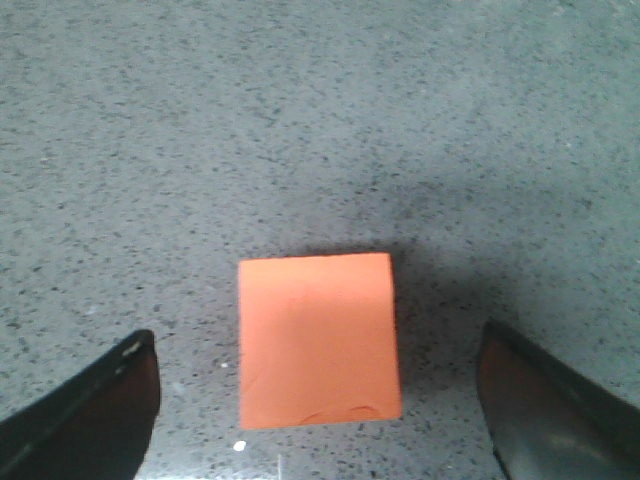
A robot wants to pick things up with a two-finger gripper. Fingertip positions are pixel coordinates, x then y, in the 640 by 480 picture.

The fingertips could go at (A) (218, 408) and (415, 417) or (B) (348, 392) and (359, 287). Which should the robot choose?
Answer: A

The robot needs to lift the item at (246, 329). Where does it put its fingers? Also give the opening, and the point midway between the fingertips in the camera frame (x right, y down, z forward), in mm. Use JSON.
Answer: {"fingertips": [[223, 345], [408, 336]], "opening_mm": 81, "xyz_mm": [0, 49, 214]}

